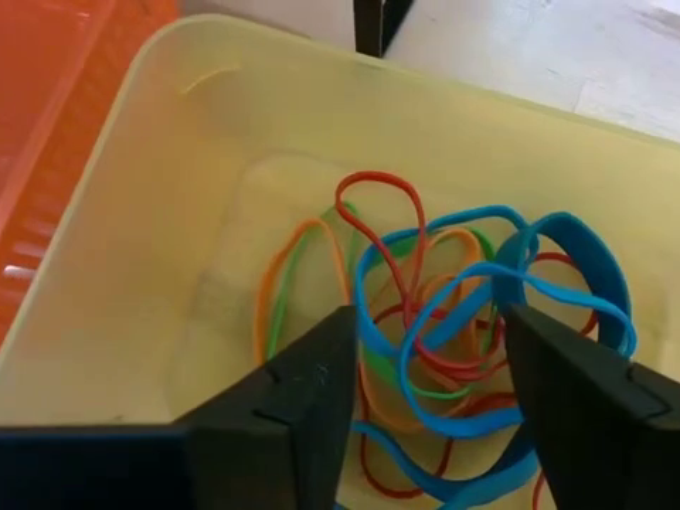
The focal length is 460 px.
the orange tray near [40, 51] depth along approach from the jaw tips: 10.4 cm
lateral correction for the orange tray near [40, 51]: left
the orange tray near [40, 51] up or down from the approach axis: up
